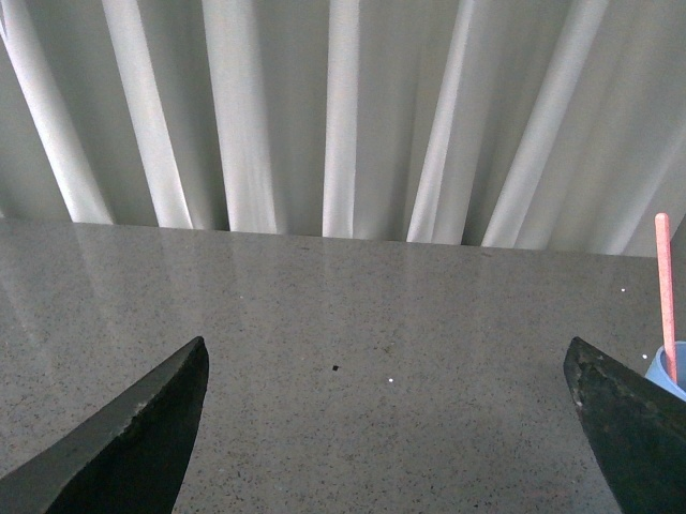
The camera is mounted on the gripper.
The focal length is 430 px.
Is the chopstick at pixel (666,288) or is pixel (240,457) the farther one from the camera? pixel (240,457)
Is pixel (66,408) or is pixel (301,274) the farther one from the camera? pixel (301,274)
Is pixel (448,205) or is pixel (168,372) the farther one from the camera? pixel (448,205)
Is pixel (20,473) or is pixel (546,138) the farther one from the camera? pixel (546,138)
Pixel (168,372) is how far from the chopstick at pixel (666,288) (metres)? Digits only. 0.35
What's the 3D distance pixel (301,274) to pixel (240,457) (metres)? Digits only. 0.28
